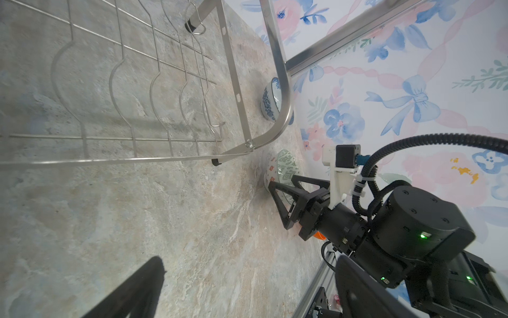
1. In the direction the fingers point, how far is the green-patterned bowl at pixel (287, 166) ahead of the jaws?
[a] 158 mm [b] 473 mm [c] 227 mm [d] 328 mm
d
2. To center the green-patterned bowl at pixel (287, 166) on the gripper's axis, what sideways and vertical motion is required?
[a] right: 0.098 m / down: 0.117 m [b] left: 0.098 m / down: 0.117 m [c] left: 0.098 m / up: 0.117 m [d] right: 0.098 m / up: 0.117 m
a
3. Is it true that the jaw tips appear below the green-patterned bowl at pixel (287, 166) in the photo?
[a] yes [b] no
a
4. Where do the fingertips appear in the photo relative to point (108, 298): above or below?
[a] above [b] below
a
